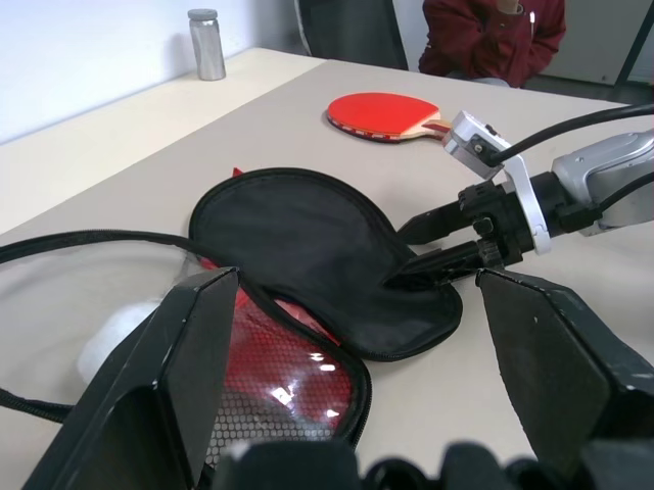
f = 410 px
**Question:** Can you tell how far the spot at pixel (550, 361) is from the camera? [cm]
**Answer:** roughly 7.2 cm

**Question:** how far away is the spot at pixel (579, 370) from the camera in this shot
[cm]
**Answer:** roughly 6.4 cm

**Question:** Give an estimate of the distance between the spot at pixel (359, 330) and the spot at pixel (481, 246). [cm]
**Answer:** roughly 10.8 cm

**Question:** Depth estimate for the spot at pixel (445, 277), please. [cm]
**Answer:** roughly 31.6 cm

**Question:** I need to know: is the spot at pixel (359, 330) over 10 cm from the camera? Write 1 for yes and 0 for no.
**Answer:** 1

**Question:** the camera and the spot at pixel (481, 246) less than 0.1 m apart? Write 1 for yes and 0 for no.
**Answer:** 0

